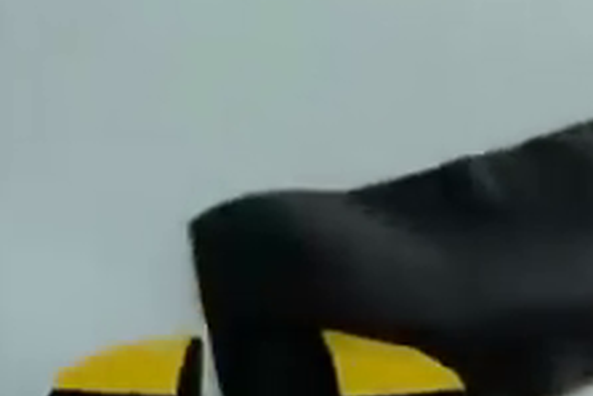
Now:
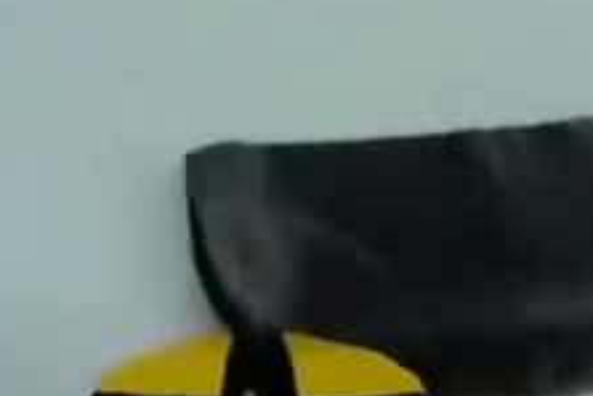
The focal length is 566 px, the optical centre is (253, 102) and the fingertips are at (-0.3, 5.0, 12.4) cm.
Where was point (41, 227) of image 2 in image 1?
[59, 291]
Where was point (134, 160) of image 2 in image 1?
[143, 219]
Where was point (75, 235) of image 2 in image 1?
[92, 295]
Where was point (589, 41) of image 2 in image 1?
[576, 37]
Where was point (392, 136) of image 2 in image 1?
[394, 177]
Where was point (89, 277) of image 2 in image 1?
[108, 333]
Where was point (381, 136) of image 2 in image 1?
[385, 179]
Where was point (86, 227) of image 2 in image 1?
[102, 287]
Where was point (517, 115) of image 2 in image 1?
[507, 136]
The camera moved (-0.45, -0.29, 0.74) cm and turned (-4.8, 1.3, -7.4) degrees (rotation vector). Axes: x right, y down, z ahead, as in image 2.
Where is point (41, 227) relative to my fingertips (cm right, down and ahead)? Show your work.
Match in image 1: (59, 291)
Lens distortion: too large to triangulate
Depth ≈ 18.4 cm
Right of the camera ≈ -7.4 cm
Down from the camera ≈ 4.3 cm
Offset = (right, down, depth) - fingertips = (-7.4, 4.3, 18.4) - (-0.3, 5.0, 12.4) = (-7.1, -0.7, 6.0) cm
If I closed now, would that point be between the fingertips? no
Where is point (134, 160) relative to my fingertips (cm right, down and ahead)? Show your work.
Match in image 1: (143, 219)
Lens distortion: too large to triangulate
Depth ≈ 20.0 cm
Right of the camera = (x - centre x) * depth / focal length = (134 - 253) * 20.0 / 566 = -4.2 cm
Down from the camera = (y - centre y) * depth / focal length = (160 - 102) * 20.0 / 566 = 2.0 cm
Offset = (right, down, depth) - fingertips = (-4.2, 2.0, 20.0) - (-0.3, 5.0, 12.4) = (-3.9, -3.0, 7.6) cm
If I closed now, would that point be between the fingertips? no
